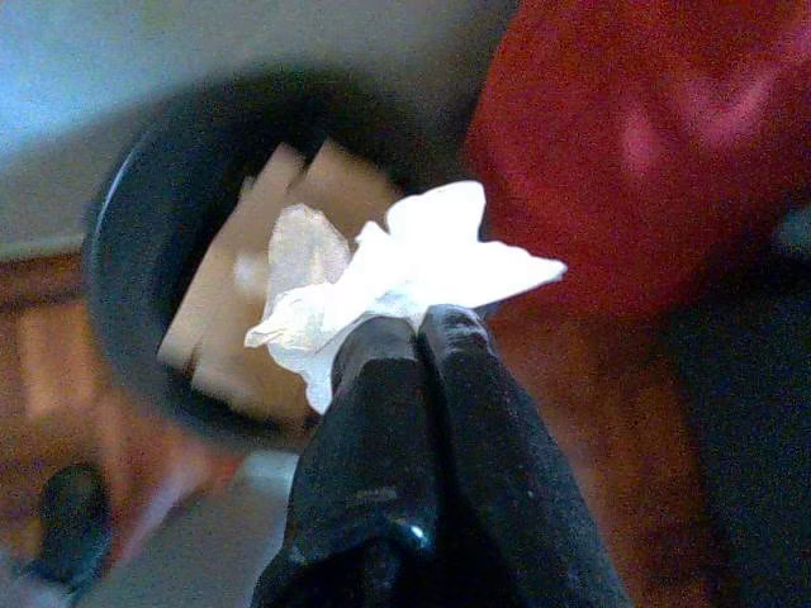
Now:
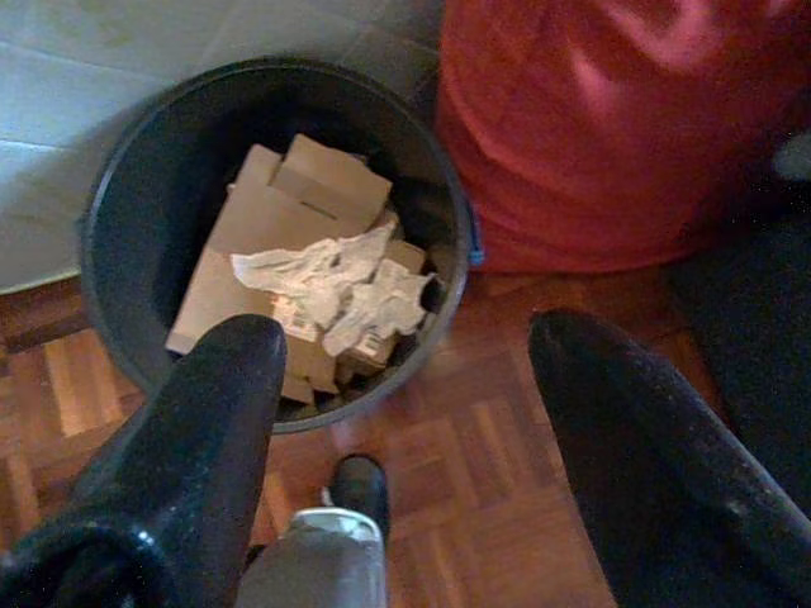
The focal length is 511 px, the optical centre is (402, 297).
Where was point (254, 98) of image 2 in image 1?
[283, 104]
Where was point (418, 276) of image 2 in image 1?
hidden
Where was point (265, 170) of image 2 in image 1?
[283, 175]
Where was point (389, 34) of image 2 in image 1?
[428, 58]
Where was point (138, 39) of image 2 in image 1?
[177, 37]
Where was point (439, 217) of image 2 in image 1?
hidden
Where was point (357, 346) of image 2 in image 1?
hidden
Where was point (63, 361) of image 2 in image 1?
[43, 335]
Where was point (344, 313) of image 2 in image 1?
hidden
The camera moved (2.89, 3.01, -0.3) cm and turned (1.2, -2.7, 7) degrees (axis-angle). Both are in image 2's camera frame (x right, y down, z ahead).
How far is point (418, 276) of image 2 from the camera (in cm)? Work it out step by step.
Same point in image 1: hidden, so can't triangulate
Depth by eye ≈ 47.8 cm
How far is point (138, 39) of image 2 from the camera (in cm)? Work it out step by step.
Same point in image 1: (177, 37)
Lens distortion: small
Corrected for the turn = (177, 37) rotated by (-1.2, 2.7, -7) degrees = (179, 82)
Shift in y = 82 − 39 = 43 px
Pixels from centre = 82 − 297 = -215 px
Depth = (focal length × move down − pixels from centre × move ahead) ÷ shift = (511 × 3.01 − (-215) × (-0.3)) ÷ 43 = (1538.11 − 64.5) ÷ 43 = 1473.61 ÷ 43 = 34.3 cm
